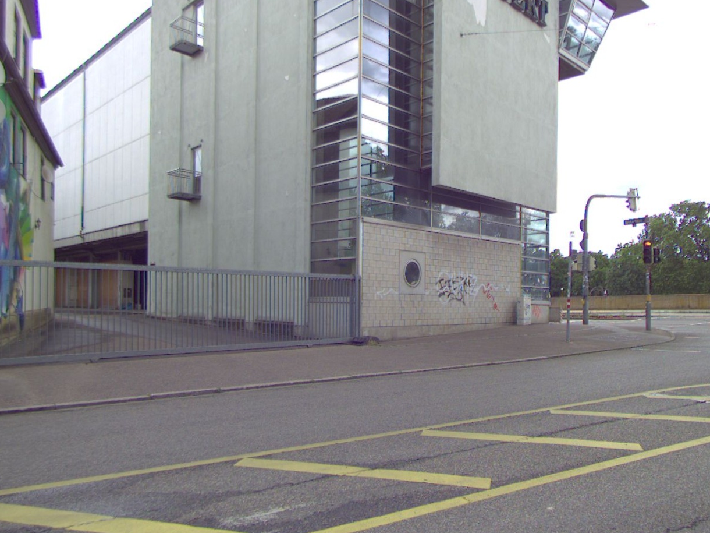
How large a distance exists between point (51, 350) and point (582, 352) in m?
12.4

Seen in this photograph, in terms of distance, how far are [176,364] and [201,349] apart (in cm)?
254

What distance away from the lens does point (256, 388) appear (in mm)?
9173

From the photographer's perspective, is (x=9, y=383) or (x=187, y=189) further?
(x=187, y=189)

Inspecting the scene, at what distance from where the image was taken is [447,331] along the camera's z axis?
19133 millimetres

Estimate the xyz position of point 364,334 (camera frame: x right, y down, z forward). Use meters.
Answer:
(0.29, 1.92, 16.84)

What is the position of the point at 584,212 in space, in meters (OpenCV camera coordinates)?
(10.57, -2.36, 26.41)

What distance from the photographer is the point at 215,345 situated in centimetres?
1394

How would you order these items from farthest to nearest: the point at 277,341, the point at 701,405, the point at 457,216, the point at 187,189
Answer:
the point at 187,189 > the point at 457,216 > the point at 277,341 > the point at 701,405

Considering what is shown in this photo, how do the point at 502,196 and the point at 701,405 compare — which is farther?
the point at 502,196

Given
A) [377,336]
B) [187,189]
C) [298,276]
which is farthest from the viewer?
[187,189]

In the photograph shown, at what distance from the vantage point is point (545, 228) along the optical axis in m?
25.8

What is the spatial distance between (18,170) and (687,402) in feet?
61.0

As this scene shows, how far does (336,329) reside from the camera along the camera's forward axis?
17708 millimetres

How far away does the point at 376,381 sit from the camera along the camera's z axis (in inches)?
375

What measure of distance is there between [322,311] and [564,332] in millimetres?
7662

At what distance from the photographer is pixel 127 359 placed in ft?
38.4

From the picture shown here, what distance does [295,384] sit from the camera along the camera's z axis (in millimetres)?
9376

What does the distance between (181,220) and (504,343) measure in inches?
623

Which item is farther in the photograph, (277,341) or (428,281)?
(428,281)

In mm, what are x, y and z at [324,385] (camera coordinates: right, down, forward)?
(-489, 1852, 9241)

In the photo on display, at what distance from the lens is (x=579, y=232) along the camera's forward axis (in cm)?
2618

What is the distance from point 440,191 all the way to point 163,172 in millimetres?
13502
